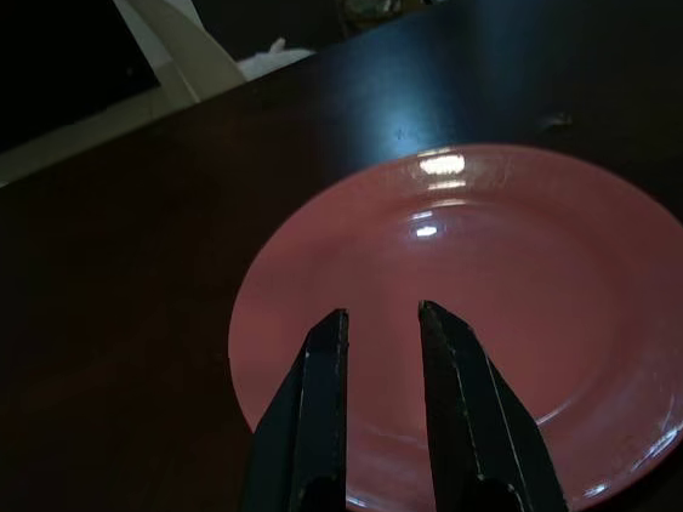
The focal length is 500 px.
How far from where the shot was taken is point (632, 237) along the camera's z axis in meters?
0.220

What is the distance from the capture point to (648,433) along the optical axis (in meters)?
0.162

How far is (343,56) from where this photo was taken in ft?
1.528

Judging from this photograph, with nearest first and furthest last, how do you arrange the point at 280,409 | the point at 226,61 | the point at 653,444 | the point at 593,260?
the point at 280,409, the point at 653,444, the point at 593,260, the point at 226,61

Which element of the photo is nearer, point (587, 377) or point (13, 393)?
point (587, 377)

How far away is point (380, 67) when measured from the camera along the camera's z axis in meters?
0.435

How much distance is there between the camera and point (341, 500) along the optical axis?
0.232ft

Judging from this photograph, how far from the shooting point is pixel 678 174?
263 mm

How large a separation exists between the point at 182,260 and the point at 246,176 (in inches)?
3.40

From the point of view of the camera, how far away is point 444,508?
0.079m

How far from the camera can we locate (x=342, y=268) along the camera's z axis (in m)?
0.260

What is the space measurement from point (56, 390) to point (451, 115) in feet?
0.992

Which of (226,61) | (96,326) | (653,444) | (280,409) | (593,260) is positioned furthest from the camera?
(226,61)

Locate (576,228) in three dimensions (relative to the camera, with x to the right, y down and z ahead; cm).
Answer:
(11.3, -1.3, 23.8)

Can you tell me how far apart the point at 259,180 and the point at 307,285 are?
5.22 inches

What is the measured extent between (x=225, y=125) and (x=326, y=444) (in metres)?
0.396

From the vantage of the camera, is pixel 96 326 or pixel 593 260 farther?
pixel 96 326

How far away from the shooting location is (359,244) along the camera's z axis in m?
0.268

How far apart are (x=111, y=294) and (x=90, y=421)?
8.8 centimetres

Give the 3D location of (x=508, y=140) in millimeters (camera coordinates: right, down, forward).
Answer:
(108, -75, 321)

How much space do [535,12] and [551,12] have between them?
0.045 feet

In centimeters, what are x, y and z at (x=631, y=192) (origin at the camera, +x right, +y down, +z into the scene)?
(13.6, -3.0, 23.3)

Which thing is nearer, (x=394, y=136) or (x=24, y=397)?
(x=24, y=397)
